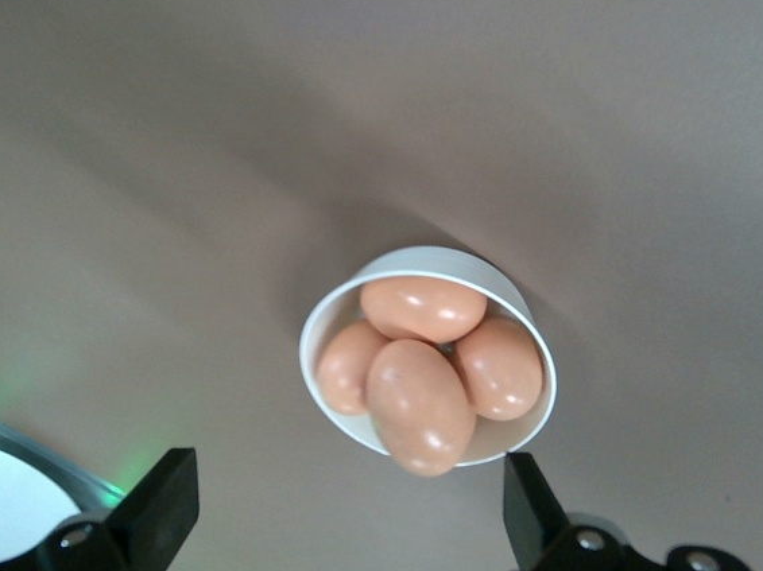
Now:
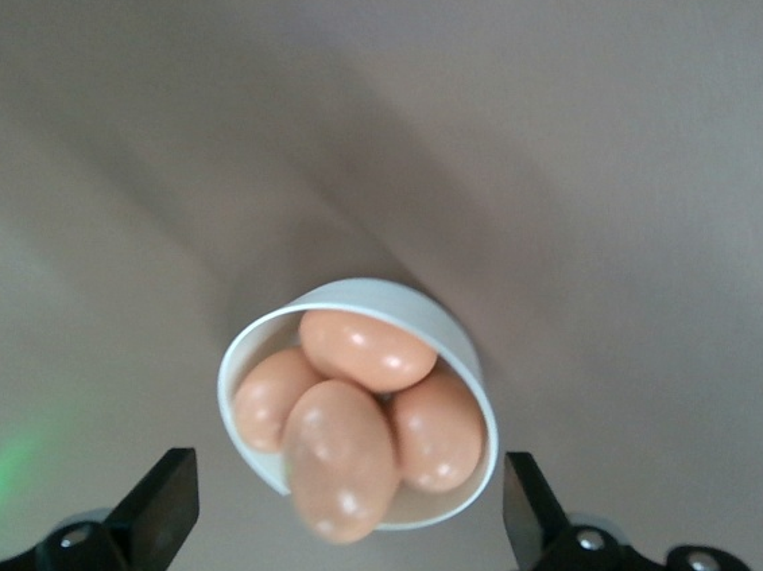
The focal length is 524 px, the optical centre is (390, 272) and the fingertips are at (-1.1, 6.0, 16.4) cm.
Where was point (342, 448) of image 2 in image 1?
[419, 397]
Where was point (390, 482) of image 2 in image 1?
[467, 417]
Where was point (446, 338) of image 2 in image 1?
[492, 285]
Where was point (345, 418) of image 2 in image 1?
[416, 371]
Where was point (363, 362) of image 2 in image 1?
[422, 320]
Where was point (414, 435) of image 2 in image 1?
[480, 374]
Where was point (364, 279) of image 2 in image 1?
[408, 247]
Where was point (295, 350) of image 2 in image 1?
[361, 322]
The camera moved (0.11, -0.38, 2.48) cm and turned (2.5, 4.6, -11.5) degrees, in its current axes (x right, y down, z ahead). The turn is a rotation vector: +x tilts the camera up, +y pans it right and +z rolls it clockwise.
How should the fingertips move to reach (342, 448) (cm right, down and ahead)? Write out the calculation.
Same point in image 1: (419, 397)
Lens distortion: small
Corrected for the turn = (419, 397) rotated by (-2.5, -4.6, 11.5) degrees = (349, 420)
Parallax in y = 420 - 448 = -28 px
Pixels from centre = 420 - 272 = 148 px
Depth = (focal length × move down - pixels from centre × move ahead) / parallax = (524 × (-0.38) - 148 × 2.48) / (-28) = (-199.12 - 367.04) / (-28) = -566.16 / (-28) = 20.2 cm
Right of the camera = (x - centre x) × depth / focal length = (342 - 390) × 20.2 / 524 = -1.9 cm
Down from the camera = (y - centre y) × depth / focal length = (448 - 272) × 20.2 / 524 = 6.8 cm
Offset = (right, down, depth) - fingertips = (-1.9, 6.8, 20.2) - (-1.1, 6.0, 16.4) = (-0.8, 0.8, 3.8) cm
Between the fingers? no
